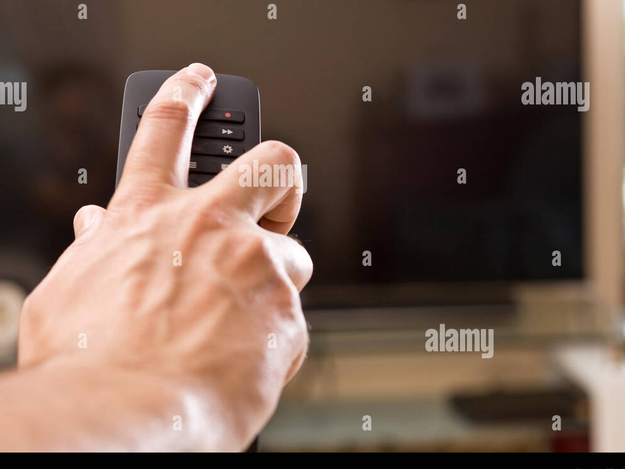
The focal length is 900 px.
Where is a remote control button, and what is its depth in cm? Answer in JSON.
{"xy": [216, 147], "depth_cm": 31.2}
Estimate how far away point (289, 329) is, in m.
0.288
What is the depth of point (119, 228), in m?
0.294
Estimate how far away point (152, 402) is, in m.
0.256
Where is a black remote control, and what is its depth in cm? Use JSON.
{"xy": [212, 126], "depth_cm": 31.3}
